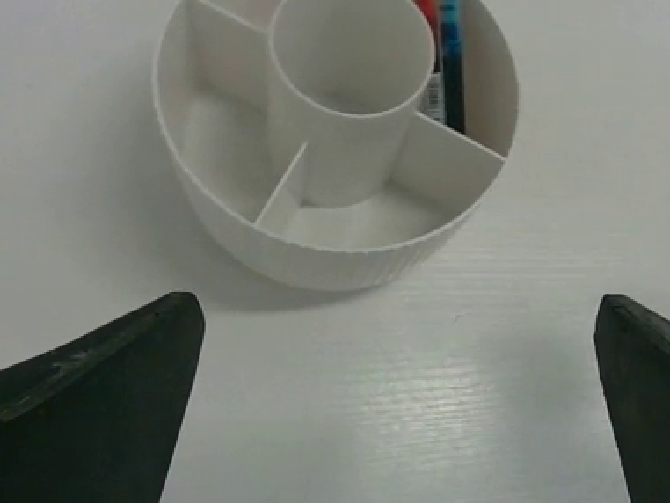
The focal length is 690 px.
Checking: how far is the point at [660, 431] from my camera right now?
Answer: 10.3 cm
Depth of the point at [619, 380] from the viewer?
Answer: 12.6 cm
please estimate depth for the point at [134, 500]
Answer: 12.3 cm
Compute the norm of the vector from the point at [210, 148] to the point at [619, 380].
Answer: 25.6 cm
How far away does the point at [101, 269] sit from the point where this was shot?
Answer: 33.6 cm
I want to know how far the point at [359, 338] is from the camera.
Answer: 33.6 cm
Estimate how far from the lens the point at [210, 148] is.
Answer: 34.3 cm
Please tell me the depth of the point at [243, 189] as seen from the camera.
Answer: 34.0 cm
